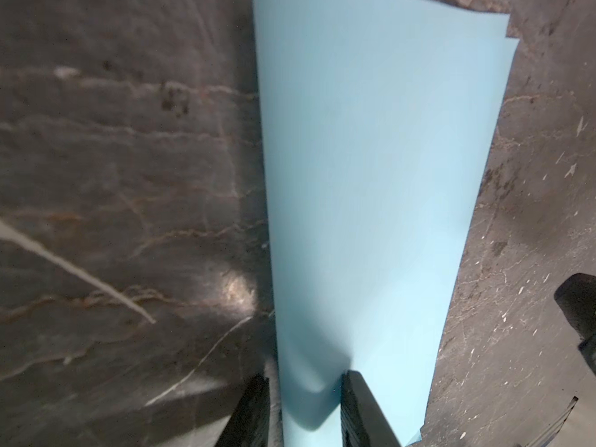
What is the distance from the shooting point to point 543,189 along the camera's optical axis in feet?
0.495

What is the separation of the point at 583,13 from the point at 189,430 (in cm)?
19.6

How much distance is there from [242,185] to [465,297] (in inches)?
5.23

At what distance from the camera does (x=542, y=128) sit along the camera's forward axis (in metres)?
0.128

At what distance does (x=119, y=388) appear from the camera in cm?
7.2

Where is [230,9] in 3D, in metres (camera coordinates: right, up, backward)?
(-0.012, 0.037, -0.055)

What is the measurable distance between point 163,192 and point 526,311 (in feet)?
0.816

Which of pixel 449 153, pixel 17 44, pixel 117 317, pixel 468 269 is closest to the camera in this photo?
pixel 17 44

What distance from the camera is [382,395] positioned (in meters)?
0.133

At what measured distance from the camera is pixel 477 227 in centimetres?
13.0

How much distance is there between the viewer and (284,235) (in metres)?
0.076

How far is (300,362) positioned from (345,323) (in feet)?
0.062

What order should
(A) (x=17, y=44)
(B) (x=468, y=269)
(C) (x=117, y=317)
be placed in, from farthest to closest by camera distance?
(B) (x=468, y=269) → (C) (x=117, y=317) → (A) (x=17, y=44)

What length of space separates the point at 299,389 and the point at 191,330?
4.2 centimetres

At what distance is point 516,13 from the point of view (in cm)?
9.4

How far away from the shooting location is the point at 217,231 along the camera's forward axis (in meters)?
0.070

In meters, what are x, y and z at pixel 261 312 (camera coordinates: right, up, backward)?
(-0.010, -0.023, -0.085)

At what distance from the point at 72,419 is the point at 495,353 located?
0.236 metres

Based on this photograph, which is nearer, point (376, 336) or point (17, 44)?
point (17, 44)

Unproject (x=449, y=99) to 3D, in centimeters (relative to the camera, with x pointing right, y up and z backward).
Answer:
(4.6, 3.5, -9.0)

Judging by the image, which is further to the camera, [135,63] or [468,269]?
[468,269]

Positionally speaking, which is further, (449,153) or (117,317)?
(449,153)

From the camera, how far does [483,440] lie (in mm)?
284
